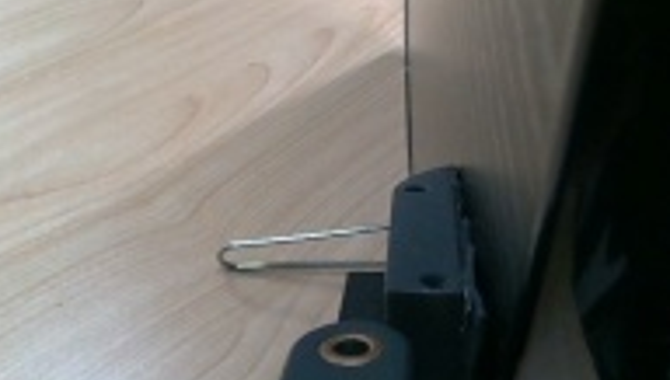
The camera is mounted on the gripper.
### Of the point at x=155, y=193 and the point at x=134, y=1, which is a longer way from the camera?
The point at x=134, y=1

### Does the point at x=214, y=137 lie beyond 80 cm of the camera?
No

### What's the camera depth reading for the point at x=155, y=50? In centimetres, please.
35.2 cm

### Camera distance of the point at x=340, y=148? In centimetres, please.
34.2 cm

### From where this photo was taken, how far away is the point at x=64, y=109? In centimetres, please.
31.8 cm

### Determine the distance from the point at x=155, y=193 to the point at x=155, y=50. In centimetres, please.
8.2 cm

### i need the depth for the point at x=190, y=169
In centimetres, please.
31.3 cm

